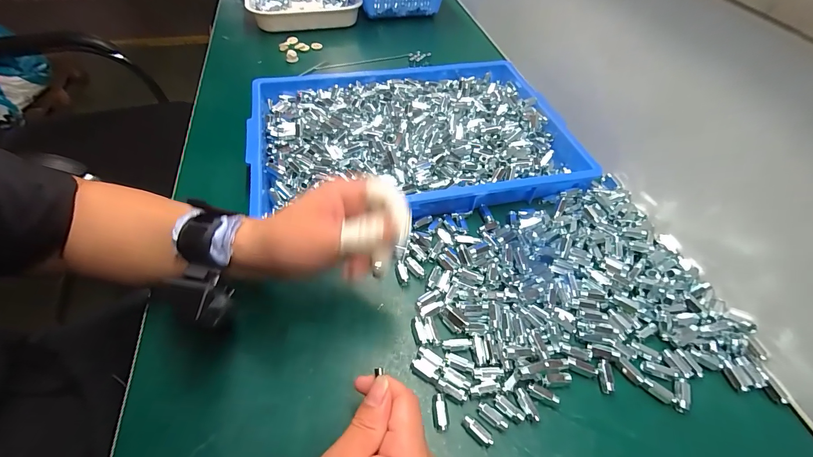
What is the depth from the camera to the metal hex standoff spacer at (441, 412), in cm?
29.0
